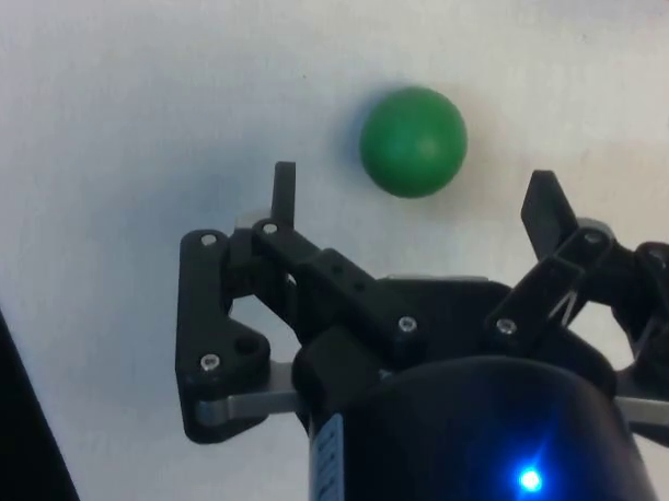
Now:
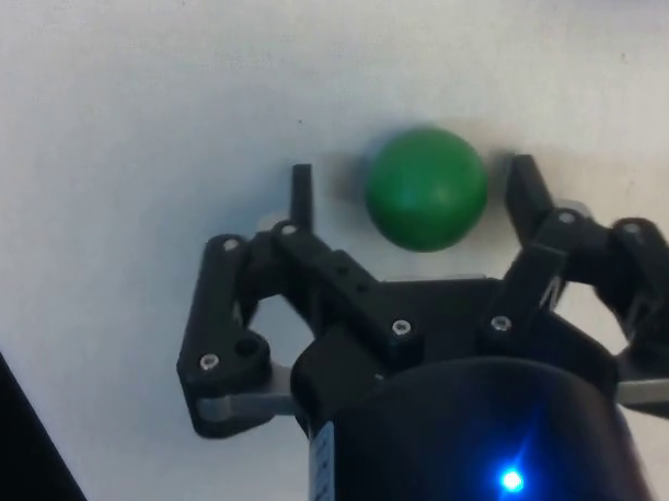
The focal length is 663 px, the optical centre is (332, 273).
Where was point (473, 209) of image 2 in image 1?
[454, 164]
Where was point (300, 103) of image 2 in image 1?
[302, 62]
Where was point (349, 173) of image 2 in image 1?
[341, 132]
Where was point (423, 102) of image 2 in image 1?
[412, 68]
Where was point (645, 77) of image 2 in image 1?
[606, 59]
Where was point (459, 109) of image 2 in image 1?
[444, 78]
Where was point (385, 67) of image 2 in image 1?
[382, 33]
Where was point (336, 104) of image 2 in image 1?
[334, 65]
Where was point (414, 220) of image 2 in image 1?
[402, 171]
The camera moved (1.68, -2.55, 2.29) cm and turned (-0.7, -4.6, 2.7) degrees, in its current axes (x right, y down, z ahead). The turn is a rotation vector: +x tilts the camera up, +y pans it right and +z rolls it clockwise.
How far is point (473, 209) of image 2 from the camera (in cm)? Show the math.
Match in image 1: (454, 164)
Lens distortion: small
Without the rotation = (454, 164) rotated by (0.7, 4.6, -2.7) degrees = (505, 147)
Shift in y = 147 − 209 = -62 px
Pixels from centre = 147 − 273 = -126 px
Depth = (focal length × move down − pixels from centre × move ahead) ÷ shift = (663 × (-2.55) − (-126) × 2.29) ÷ (-62) = (-1690.65 − (-288.54)) ÷ (-62) = -1402.11 ÷ (-62) = 22.6 cm
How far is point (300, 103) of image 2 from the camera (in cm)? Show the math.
Match in image 1: (302, 62)
Lens distortion: small
Without the rotation = (302, 62) rotated by (0.7, 4.6, -2.7) degrees = (345, 54)
Shift in y = 54 − 103 = -49 px
Pixels from centre = 54 − 273 = -219 px
Depth = (focal length × move down − pixels from centre × move ahead) ÷ shift = (663 × (-2.55) − (-219) × 2.29) ÷ (-49) = (-1690.65 − (-501.51)) ÷ (-49) = -1189.14 ÷ (-49) = 24.3 cm
